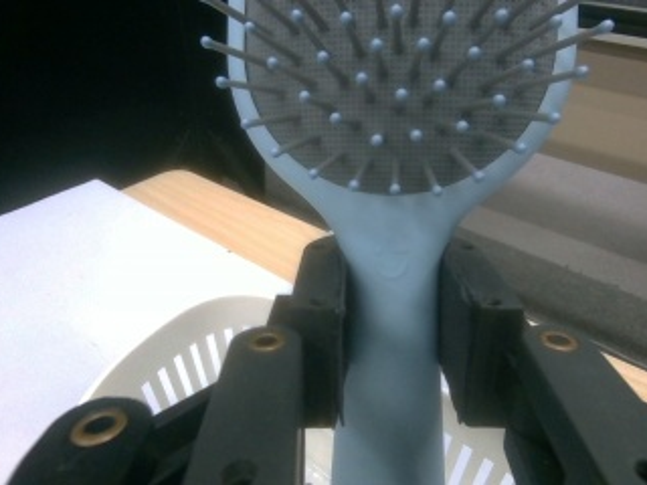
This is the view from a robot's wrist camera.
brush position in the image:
(397,182)
